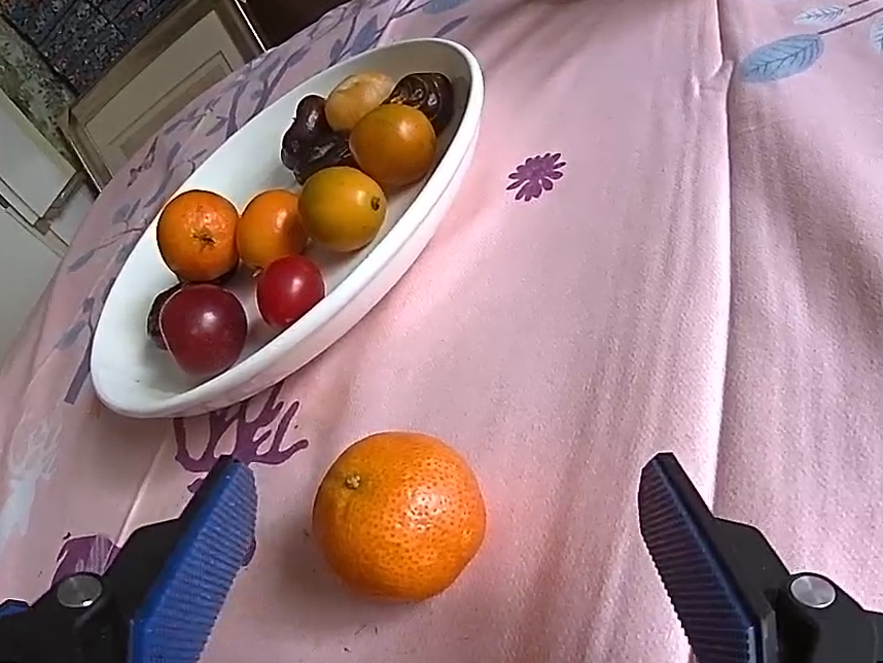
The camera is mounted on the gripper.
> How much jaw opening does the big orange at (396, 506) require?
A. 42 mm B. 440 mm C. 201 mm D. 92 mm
A
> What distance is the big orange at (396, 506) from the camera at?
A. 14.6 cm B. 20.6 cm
A
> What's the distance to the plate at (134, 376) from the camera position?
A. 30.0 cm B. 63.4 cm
A
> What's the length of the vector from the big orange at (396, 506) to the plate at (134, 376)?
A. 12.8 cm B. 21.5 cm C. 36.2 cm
B
